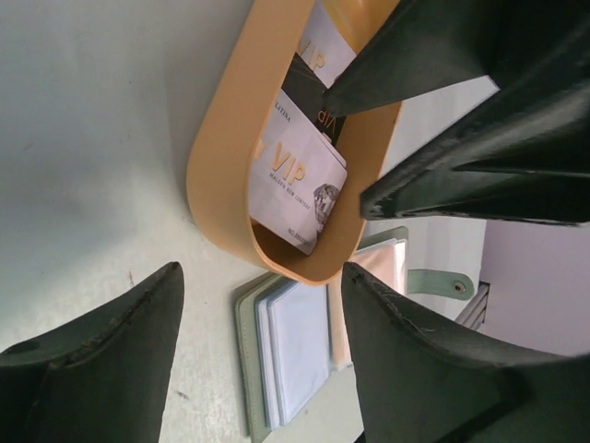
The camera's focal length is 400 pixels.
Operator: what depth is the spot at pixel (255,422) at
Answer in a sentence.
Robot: It's about 0.240 metres away.
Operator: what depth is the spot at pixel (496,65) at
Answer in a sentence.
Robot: It's about 0.188 metres away.
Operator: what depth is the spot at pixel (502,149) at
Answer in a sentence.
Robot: It's about 0.135 metres away.
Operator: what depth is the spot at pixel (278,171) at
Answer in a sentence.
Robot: It's about 0.187 metres away.
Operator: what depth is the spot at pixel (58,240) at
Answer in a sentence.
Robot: It's about 0.135 metres away.
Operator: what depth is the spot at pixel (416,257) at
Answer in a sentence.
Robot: It's about 0.431 metres away.
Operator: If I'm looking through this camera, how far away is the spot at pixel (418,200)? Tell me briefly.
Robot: 0.148 metres.
